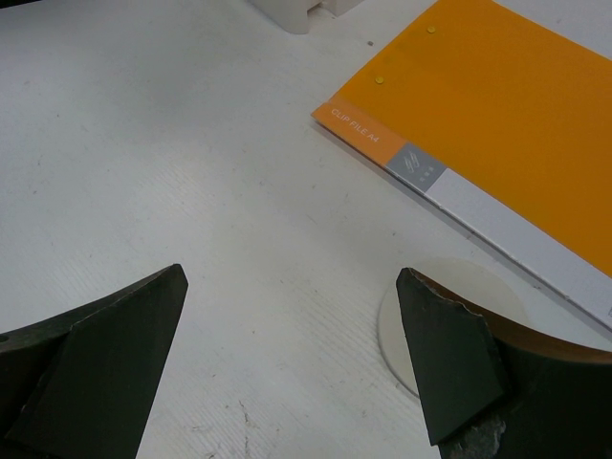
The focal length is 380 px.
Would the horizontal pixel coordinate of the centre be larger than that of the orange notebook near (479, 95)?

no

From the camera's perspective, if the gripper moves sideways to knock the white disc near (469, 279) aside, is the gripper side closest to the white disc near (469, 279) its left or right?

right

